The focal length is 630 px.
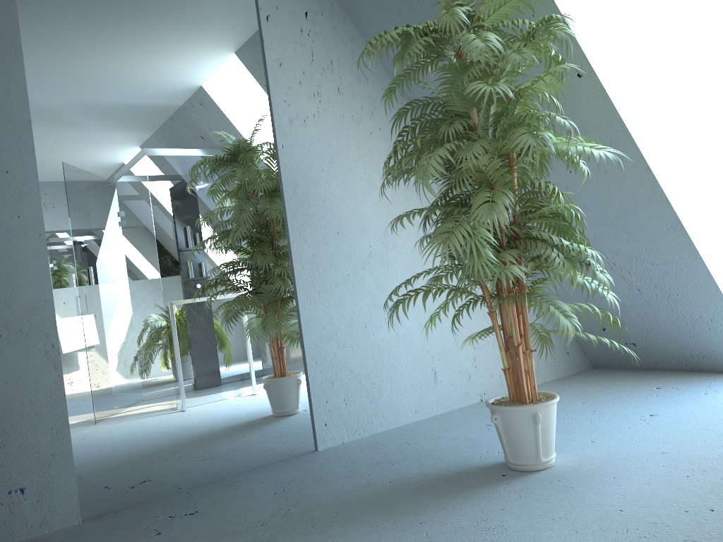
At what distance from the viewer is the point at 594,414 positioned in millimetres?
3095

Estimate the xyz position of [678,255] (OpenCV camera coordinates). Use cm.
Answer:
(165, -8, 325)

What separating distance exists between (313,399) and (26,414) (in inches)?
50.0

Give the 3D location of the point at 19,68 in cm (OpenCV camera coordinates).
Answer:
(-138, -82, 253)

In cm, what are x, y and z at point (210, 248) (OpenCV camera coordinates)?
(-70, -11, 292)

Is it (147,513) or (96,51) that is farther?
(96,51)

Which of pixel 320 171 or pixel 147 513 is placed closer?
pixel 147 513

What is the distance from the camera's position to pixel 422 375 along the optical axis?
353 centimetres

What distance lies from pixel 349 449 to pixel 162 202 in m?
1.47

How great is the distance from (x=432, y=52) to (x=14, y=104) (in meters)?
1.68

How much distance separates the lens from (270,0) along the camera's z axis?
3.20m

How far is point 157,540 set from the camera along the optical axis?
2.20m

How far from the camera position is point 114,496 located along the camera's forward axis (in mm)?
2591

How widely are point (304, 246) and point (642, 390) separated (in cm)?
203

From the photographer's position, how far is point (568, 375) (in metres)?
4.21

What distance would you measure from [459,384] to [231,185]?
1.74 metres

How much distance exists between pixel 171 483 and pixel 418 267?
5.65 feet

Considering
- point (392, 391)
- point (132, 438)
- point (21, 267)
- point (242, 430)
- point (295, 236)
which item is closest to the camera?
point (21, 267)

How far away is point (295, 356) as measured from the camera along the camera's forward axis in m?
3.11

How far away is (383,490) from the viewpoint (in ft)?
7.88

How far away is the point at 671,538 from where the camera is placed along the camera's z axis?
1.69m

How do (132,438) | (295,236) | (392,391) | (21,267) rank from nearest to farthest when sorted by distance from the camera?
(21,267) < (132,438) < (295,236) < (392,391)

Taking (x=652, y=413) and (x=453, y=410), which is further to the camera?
(x=453, y=410)
